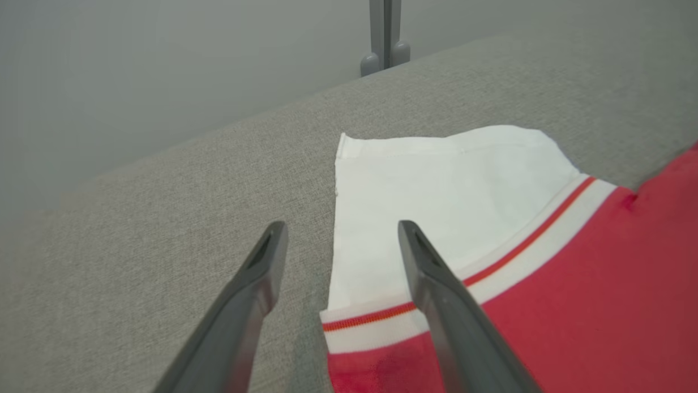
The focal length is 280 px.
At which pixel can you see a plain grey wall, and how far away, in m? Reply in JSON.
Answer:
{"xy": [158, 77], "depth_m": 0.413}

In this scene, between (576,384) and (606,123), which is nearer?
(576,384)

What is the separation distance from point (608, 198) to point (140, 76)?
54.3cm

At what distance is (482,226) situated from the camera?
0.482 feet

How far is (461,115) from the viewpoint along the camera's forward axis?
0.685 ft

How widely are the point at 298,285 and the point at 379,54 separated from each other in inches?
20.39

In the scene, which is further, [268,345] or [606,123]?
[606,123]

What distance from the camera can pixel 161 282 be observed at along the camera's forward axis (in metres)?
0.15

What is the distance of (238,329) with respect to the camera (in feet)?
0.21

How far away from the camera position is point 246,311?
0.223ft

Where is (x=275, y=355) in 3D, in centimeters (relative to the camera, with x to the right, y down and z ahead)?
(-3.4, 7.3, 12.2)

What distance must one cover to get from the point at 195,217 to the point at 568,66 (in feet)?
1.05

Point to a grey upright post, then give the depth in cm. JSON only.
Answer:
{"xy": [384, 33], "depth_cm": 52.0}

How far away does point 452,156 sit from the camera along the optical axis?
18.0 cm

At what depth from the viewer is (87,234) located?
0.619ft

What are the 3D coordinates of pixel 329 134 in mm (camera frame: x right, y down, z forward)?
(-15, -48, 218)

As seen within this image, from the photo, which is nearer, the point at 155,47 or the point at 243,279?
the point at 243,279

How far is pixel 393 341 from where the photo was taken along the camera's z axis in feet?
0.38

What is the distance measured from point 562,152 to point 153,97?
522 mm
